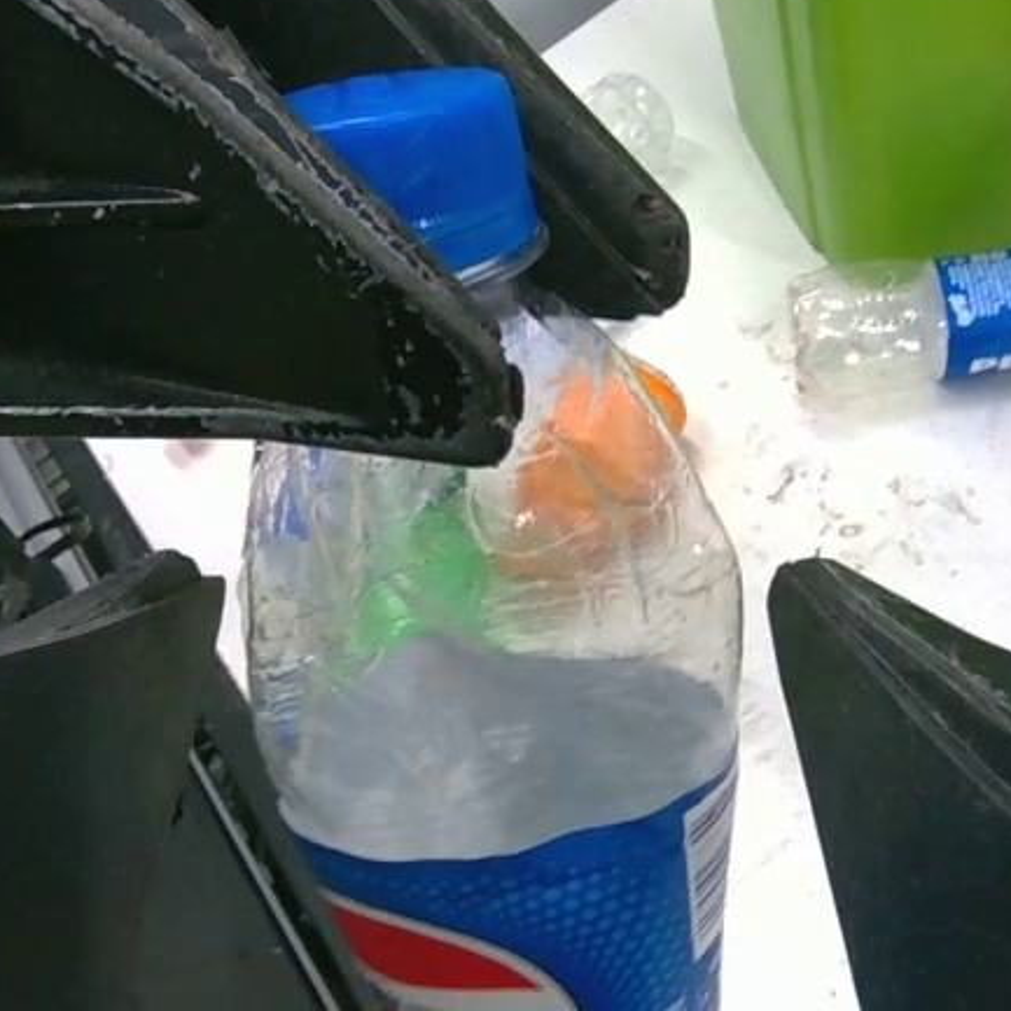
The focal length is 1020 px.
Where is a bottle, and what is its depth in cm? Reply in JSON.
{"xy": [493, 608], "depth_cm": 10.8}
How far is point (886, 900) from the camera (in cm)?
10.9
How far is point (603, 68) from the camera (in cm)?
74.6
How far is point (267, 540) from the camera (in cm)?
11.7
